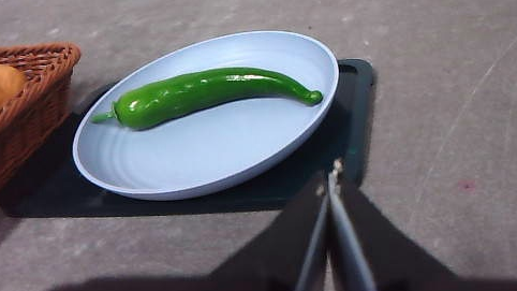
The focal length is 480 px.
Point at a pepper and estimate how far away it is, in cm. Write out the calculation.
Location: (197, 93)
Endpoints: (111, 109), (297, 82)
Apparent span = sqrt((297 - 111)^2 + (109 - 82)^2) = 188 px
True span ≈ 14.6 cm
Distance = focal length * true span / apparent span = 480 * 14.6 / 188 = 37.3 cm
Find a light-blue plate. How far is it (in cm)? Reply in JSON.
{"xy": [212, 151], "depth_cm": 35.2}
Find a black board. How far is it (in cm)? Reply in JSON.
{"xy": [352, 115], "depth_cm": 36.1}
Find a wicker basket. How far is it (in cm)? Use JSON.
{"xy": [16, 108], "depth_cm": 34.9}
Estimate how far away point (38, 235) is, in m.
0.32
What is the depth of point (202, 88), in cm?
38.6
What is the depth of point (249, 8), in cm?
59.2
